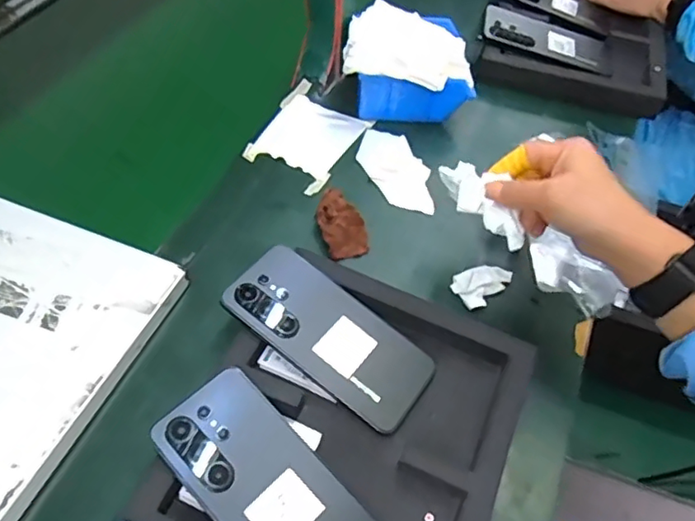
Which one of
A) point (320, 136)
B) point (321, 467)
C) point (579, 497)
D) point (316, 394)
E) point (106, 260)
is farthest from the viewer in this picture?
point (579, 497)

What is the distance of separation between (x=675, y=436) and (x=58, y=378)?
26.86 inches

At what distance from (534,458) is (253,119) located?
1.329 metres

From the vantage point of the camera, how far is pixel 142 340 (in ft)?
1.549

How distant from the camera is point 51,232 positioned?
1.739 ft

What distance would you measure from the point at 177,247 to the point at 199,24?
114.5 centimetres

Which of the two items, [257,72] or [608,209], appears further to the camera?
[257,72]

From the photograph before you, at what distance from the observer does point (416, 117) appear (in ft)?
2.213

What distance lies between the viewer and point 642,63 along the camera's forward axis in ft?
2.406

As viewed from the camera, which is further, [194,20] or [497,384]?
[194,20]

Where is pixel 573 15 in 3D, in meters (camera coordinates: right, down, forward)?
(0.310, -0.337, 0.803)

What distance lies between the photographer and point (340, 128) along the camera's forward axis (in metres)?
0.665

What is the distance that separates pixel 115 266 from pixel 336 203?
0.214 m

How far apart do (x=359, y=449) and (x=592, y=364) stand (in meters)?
0.457

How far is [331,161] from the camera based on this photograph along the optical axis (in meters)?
0.632

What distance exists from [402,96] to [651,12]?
1.399 feet

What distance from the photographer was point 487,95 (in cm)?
71.1

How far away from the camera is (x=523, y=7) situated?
31.29 inches

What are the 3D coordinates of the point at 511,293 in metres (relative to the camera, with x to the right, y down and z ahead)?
(0.153, 0.031, 0.547)

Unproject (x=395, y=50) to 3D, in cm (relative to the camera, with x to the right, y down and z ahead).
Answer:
(5.1, -22.2, 61.9)

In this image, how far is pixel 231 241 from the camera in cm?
55.2

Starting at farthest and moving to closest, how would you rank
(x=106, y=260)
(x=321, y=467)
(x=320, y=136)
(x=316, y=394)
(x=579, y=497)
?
(x=579, y=497), (x=320, y=136), (x=106, y=260), (x=316, y=394), (x=321, y=467)

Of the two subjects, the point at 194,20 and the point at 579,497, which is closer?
the point at 579,497
